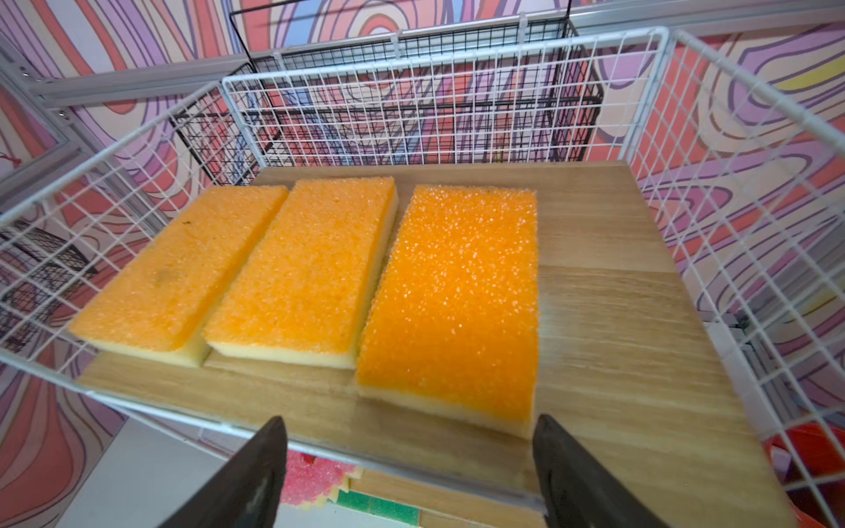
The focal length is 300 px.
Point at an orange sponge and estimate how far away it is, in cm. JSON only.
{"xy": [450, 342], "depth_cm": 11.1}
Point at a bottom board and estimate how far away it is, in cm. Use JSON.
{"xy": [632, 383], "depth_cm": 11.2}
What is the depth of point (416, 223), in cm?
15.6
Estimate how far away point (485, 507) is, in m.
0.221
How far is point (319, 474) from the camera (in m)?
0.225
